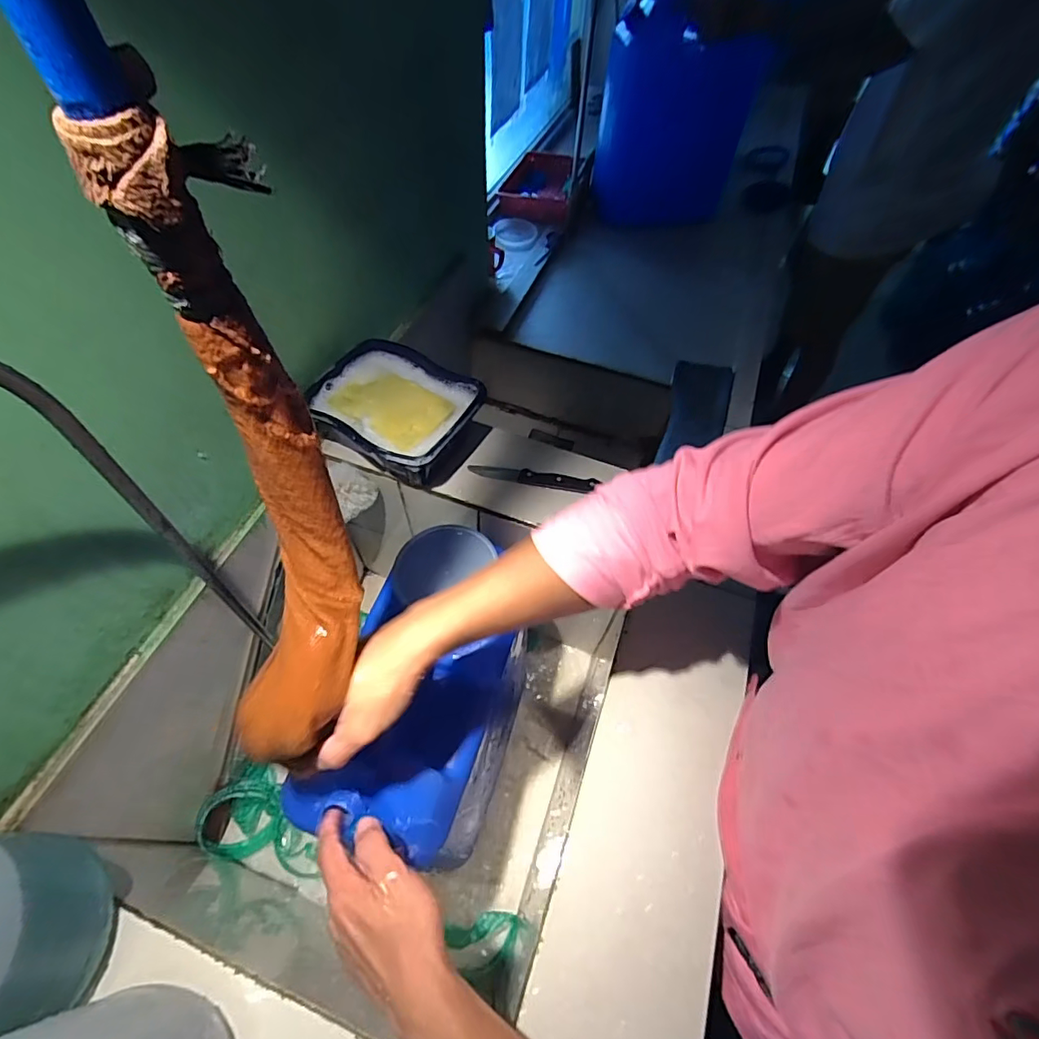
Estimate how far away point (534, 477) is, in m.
0.680
